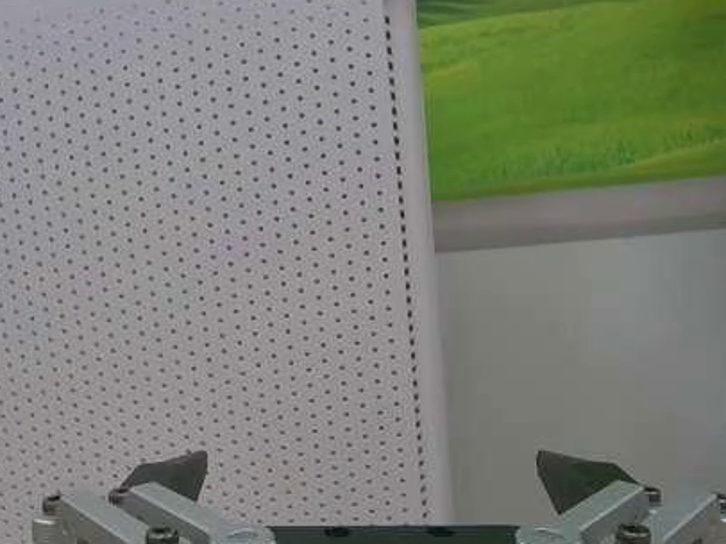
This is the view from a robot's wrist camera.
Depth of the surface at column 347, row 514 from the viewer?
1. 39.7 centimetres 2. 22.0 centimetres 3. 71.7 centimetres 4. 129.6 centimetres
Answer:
3. 71.7 centimetres
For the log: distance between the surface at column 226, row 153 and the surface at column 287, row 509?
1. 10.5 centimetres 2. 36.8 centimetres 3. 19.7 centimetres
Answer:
2. 36.8 centimetres
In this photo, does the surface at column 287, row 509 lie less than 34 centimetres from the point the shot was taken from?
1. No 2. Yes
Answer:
1. No
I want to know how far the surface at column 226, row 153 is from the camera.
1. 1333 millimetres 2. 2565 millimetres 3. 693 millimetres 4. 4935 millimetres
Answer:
3. 693 millimetres
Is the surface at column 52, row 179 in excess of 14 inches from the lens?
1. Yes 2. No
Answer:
1. Yes
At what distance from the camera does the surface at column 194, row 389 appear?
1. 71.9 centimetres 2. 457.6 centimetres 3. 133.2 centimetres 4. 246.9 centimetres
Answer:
1. 71.9 centimetres
